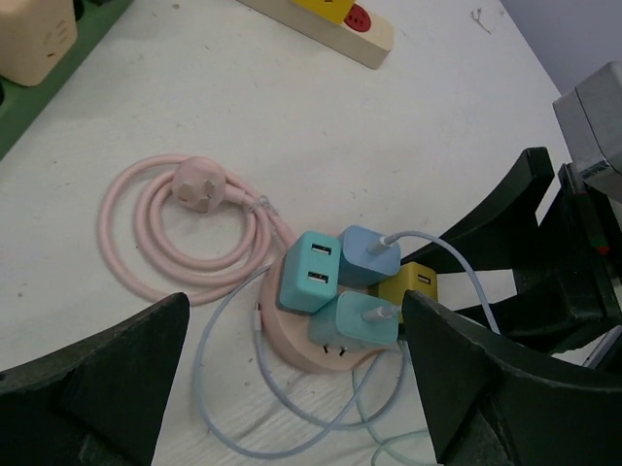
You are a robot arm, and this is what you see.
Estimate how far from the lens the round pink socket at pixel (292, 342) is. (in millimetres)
237 millimetres

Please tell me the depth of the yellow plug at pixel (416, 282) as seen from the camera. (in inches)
9.6 inches

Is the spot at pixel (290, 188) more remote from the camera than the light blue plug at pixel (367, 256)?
yep

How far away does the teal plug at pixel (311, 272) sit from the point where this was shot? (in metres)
0.215 metres

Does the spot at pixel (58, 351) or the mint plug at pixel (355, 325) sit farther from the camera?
the mint plug at pixel (355, 325)

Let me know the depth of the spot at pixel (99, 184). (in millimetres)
259 millimetres

